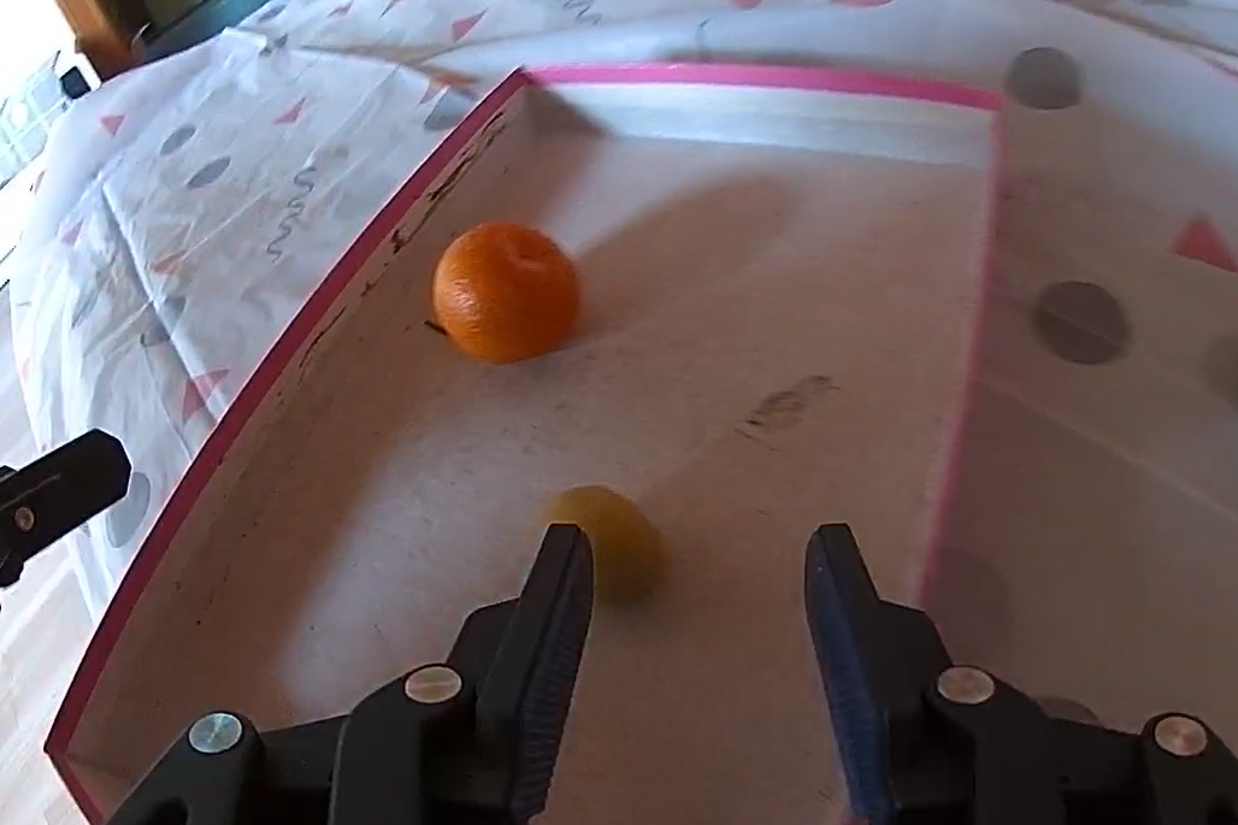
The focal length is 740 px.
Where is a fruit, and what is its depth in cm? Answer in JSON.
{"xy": [629, 552], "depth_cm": 14.7}
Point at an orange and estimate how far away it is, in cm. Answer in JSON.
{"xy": [502, 281], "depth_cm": 18.7}
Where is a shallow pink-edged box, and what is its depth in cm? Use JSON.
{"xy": [776, 237], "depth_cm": 22.3}
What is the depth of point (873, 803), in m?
0.066
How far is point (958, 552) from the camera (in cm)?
15.4
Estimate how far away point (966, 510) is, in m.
0.160
